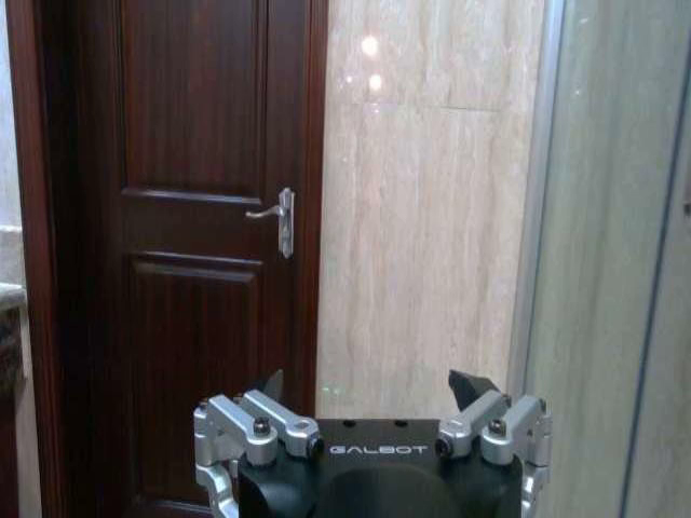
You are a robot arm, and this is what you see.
Prompt: Please tell me the depth of the point at (x=165, y=297) as seen from the camera. Measure in mm.
Response: 1060 mm

Prompt: Is the point at (x=251, y=214) nearer the camera than the point at (x=610, y=24), or is it the reverse?
Response: the point at (x=610, y=24)

Prompt: How far off is the point at (x=125, y=353) from the point at (x=174, y=359) in mm?
Response: 156 mm

Prompt: depth from camera for the point at (x=572, y=65)
Measure in mm.
Response: 754 mm

